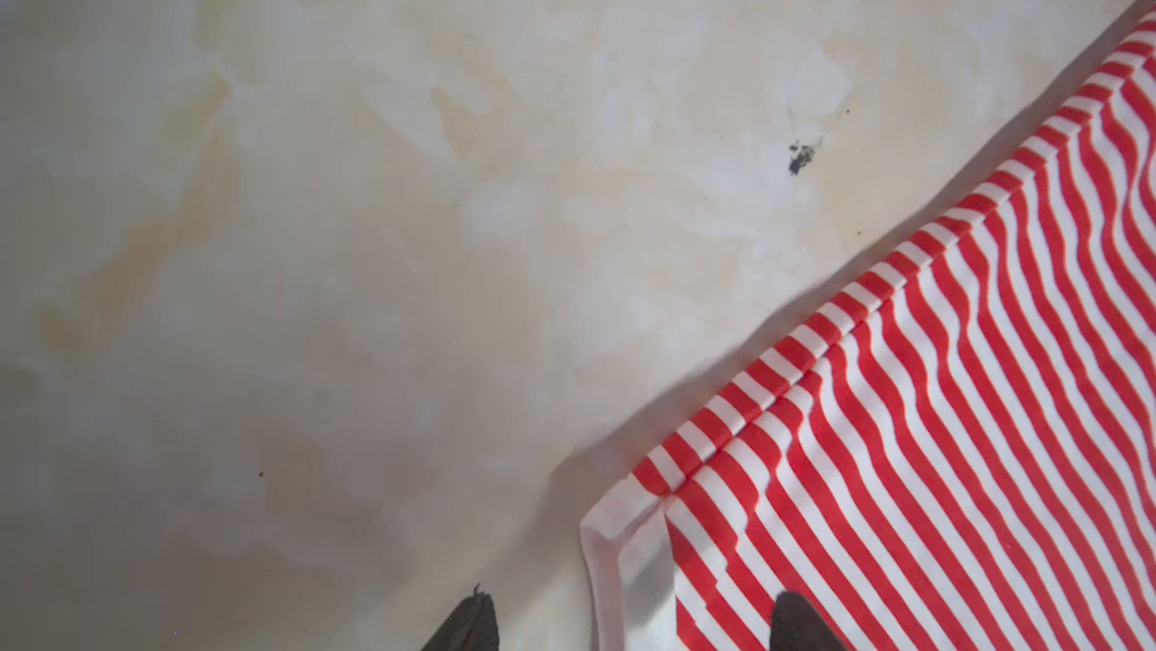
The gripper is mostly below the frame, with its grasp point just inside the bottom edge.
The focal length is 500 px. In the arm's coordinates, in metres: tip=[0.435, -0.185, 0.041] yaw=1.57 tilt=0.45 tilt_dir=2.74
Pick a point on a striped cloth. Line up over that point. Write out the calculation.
Striped cloth: pixel (1027, 457)
Going straight down, the gripper lands at: (596, 560)
Error right in the image ≈ 0.132 m
Error up in the image ≈ 0.017 m
Image right, in the arm's axes = (cos(yaw), sin(yaw)) = (cos(1.57), sin(1.57)) = (0.001, 1.000)
Image up, in the arm's axes = (-sin(yaw), cos(yaw)) = (-1.000, 0.001)
Move = error right × image right + error up × image up = 0.132 × (0.001, 1.000) + 0.017 × (-1.000, 0.001) = (-0.017, 0.132) m
Target = tip + move = (0.435, -0.185) + (-0.017, 0.132) = (0.418, -0.053) m
Length of the move = √((-0.017)² + 0.132²) = 0.133 m
Lined up before the move (within 0.02 m)? 0.133 ≥ 0.02, so no
